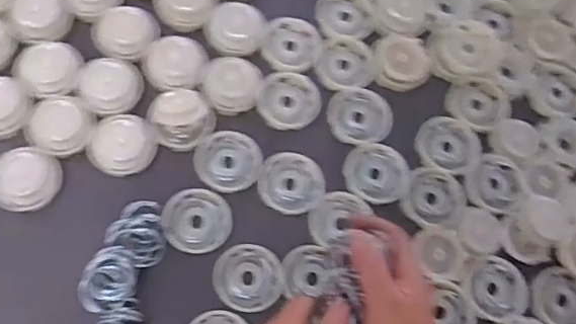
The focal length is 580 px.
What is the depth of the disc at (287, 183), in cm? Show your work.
Opposite edges: (257, 183), (325, 183)
Actual size ~ 6.8 cm
Apparent size = 325 - 257 = 68 px
Distance from the camera = focal length * actual size / apparent size = 580 * 6.8 / 68 = 58.0 cm
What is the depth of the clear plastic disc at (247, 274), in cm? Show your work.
Opposite edges: (212, 278), (283, 278)
Actual size ~ 6.8 cm
Apparent size = 283 - 212 = 71 px
Distance from the camera = focal length * actual size / apparent size = 580 * 6.8 / 71 = 55.5 cm
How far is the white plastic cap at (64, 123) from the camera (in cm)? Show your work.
Opposite edges: (32, 112), (89, 137)
Actual size ~ 6.1 cm
Apparent size = sqrt((89 - 32)**2 + (137 - 112)**2) = 62 px
Distance from the camera = focal length * actual size / apparent size = 580 * 6.1 / 62 = 57.1 cm
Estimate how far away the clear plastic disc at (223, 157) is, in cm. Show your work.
Opposite edges: (192, 160), (262, 160)
Actual size ~ 7.0 cm
Apparent size = 262 - 192 = 70 px
Distance from the camera = focal length * actual size / apparent size = 580 * 7.0 / 70 = 58.0 cm
